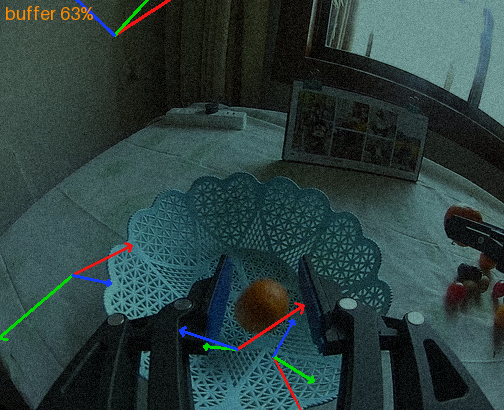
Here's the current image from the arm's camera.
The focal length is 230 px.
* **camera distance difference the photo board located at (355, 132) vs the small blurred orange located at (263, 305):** 0.242 metres
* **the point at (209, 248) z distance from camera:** 0.226 metres
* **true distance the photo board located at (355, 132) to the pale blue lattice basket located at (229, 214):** 0.276 metres
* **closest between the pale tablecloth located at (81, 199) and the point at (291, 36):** The pale tablecloth located at (81, 199)
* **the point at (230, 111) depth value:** 0.490 metres
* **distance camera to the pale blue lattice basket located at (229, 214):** 0.240 metres
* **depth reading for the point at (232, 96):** 0.750 metres
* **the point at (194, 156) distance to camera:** 0.374 metres
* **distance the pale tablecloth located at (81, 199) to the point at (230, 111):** 0.362 metres
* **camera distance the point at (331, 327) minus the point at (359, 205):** -0.243 metres
